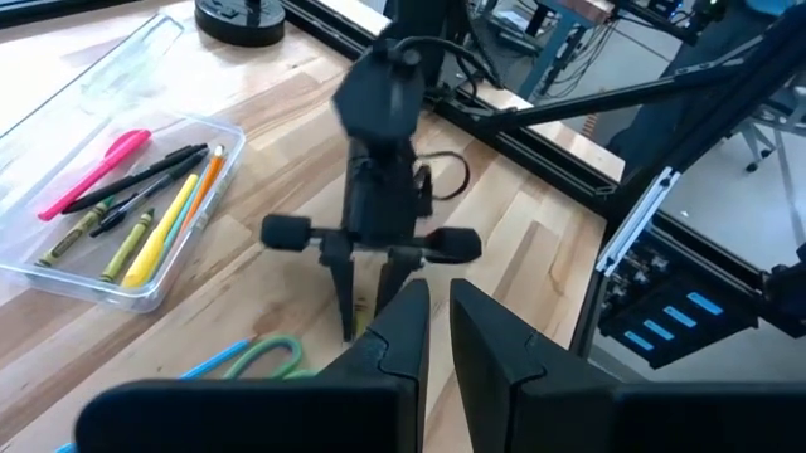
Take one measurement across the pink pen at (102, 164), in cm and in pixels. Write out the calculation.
Actual span ~ 12.9 cm
Edges: (38, 217), (144, 130)
Span in pixels = sqrt((144 - 38)**2 + (217 - 130)**2) = 137 px
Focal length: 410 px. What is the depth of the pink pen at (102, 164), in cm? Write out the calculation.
Depth = focal length * actual span / span in pixels = 410 * 12.9 / 137 = 38.6 cm
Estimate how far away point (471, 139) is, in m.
0.613
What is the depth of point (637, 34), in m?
3.079
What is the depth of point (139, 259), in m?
0.347
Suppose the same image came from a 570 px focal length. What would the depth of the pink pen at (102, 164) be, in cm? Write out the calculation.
Depth = focal length * actual span / span in pixels = 570 * 12.9 / 137 = 53.7 cm
